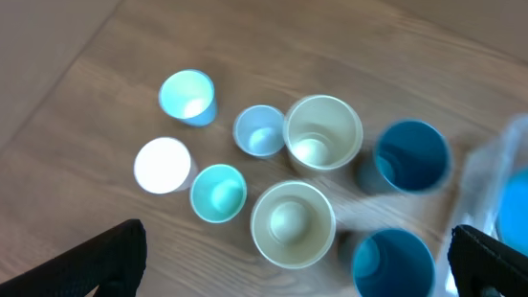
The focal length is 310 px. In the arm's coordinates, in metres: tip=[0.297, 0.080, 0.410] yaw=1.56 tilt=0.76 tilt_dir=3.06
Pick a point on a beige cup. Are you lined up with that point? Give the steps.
Beige cup: pixel (292, 217)
Going straight down, the gripper lands at: (280, 224)
Gap right in the image: about 0.018 m
Gap up in the image: about 0.012 m
Image right, in the arm's axes = (cos(yaw), sin(yaw)) = (cos(1.56), sin(1.56)) = (0.011, 1.000)
Image up, in the arm's axes = (-sin(yaw), cos(yaw)) = (-1.000, 0.011)
Move = gap right * image right + gap up * image up = 0.018 * (0.011, 1.000) + 0.012 * (-1.000, 0.011) = (-0.012, 0.018) m
Goal = tip + move = (0.297, 0.080) + (-0.012, 0.018) = (0.285, 0.098) m
Length of the move = sqrt((-0.012)^2 + 0.018^2) = 0.022 m
Lined up (within 0.02 m)? 0.022 >= 0.02, so no
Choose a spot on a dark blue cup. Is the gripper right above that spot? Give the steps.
Dark blue cup: pixel (407, 164)
Going straight down, the gripper lands at: (280, 224)
Gap right in the image: about 0.186 m
Gap up in the image: about 0.090 m
Image right, in the arm's axes = (cos(yaw), sin(yaw)) = (cos(1.56), sin(1.56)) = (0.011, 1.000)
Image up, in the arm's axes = (-sin(yaw), cos(yaw)) = (-1.000, 0.011)
Move = gap right * image right + gap up * image up = 0.186 * (0.011, 1.000) + 0.090 * (-1.000, 0.011) = (-0.088, 0.187) m
Goal = tip + move = (0.297, 0.080) + (-0.088, 0.187) = (0.209, 0.267) m
Length of the move = sqrt((-0.088)^2 + 0.187^2) = 0.207 m
Lined up (within 0.02 m)? 0.207 >= 0.02, so no
